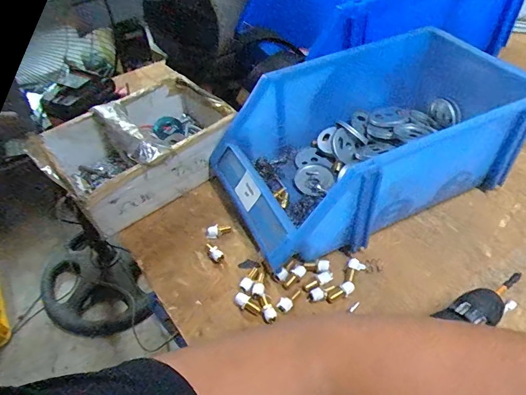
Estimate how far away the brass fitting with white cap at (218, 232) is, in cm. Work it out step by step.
Endpoints: (206, 236), (231, 226)
Actual size ~ 3.1 cm
Size in the image = sqrt((231 - 206)**2 + (236 - 226)**2) = 27 px
Focal length ~ 390 px
Distance = focal length * actual size / size in the image = 390 * 3.1 / 27 = 44.8 cm
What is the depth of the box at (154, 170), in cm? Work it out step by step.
Endpoints: (81, 209), (229, 105)
Actual size ~ 23.8 cm
Size in the image = sqrt((229 - 81)**2 + (209 - 105)**2) = 181 px
Distance = focal length * actual size / size in the image = 390 * 23.8 / 181 = 51.3 cm
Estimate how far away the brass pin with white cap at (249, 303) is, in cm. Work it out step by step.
Endpoints: (234, 297), (261, 311)
Actual size ~ 3.1 cm
Size in the image = sqrt((261 - 234)**2 + (311 - 297)**2) = 30 px
Distance = focal length * actual size / size in the image = 390 * 3.1 / 30 = 40.3 cm
